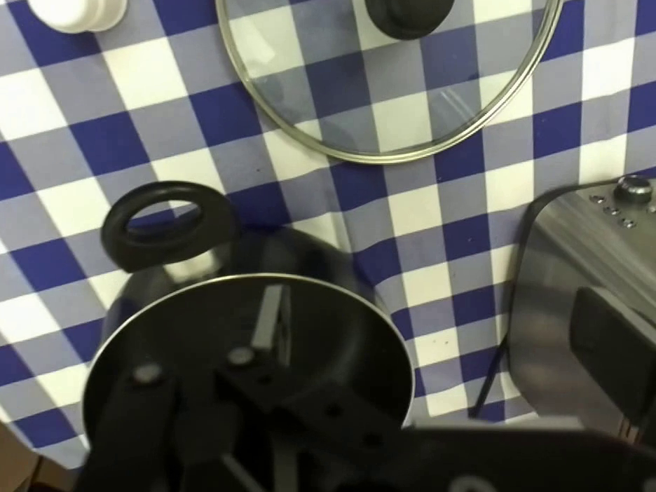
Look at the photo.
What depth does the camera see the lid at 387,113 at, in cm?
39.5

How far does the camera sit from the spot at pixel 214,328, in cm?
43.2

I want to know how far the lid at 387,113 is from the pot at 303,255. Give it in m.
0.130

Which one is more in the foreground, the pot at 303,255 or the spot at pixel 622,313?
spot at pixel 622,313

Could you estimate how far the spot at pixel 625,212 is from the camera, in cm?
40.5

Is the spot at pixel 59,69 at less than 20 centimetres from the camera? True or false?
False.

